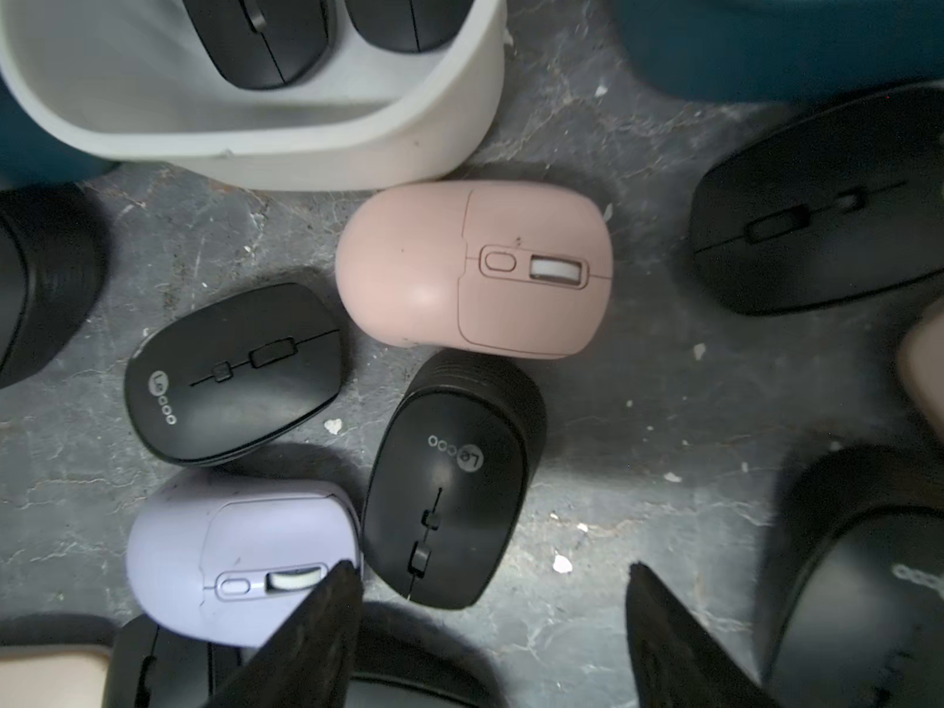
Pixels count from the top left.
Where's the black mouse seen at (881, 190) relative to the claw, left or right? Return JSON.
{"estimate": "right"}
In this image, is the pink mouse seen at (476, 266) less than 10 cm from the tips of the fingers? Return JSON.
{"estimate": true}
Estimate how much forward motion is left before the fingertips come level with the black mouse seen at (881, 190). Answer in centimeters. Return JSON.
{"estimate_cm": 6.5}
